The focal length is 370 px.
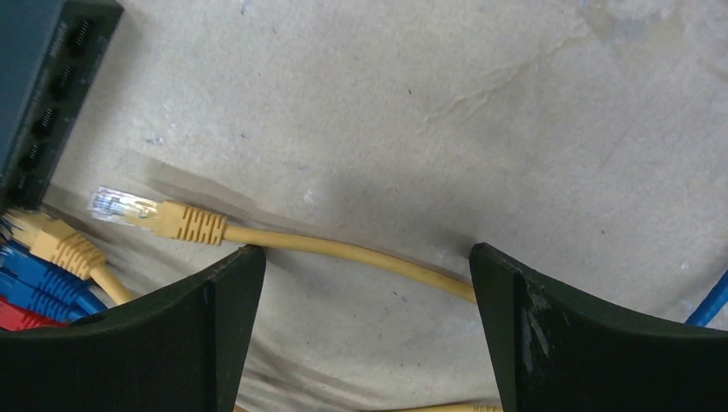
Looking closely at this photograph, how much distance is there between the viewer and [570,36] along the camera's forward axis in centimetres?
11.9

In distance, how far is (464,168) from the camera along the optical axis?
0.138 m

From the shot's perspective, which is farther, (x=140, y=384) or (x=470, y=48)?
(x=470, y=48)

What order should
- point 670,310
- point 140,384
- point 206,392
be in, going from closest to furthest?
point 140,384 < point 206,392 < point 670,310

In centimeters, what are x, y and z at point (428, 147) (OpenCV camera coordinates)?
(2.1, -2.3, 13.5)

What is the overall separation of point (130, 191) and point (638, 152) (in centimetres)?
19.3

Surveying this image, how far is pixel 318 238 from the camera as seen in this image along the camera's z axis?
152 millimetres

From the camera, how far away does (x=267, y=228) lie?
0.151 metres

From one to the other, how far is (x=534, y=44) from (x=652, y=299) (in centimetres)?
12.2

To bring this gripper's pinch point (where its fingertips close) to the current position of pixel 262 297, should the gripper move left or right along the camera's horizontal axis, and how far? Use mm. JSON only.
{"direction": "left", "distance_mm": 46}

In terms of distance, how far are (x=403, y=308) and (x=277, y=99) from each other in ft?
0.331

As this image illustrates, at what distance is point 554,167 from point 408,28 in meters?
0.072

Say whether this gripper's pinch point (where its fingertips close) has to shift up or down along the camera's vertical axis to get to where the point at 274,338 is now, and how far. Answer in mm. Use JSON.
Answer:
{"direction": "down", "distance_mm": 34}

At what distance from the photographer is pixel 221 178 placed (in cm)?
14.3

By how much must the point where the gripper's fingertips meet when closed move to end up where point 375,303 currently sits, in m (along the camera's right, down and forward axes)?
(0.004, 0.015, 0.016)

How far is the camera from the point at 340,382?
0.607 ft

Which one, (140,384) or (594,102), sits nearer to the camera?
(140,384)

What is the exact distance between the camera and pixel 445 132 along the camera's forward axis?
0.133 meters

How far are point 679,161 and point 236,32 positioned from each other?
16.3cm

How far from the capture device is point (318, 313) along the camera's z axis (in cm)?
16.8

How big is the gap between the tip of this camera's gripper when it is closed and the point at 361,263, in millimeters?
9

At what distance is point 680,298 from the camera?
0.159m

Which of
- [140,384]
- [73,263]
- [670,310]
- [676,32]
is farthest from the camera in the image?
[670,310]

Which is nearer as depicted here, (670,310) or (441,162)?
(441,162)

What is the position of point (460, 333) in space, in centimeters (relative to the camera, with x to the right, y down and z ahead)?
(4.1, 5.6, 17.0)

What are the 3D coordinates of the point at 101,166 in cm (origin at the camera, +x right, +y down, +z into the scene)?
(-10.4, -1.7, 14.2)

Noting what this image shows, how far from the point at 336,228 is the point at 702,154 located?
138mm
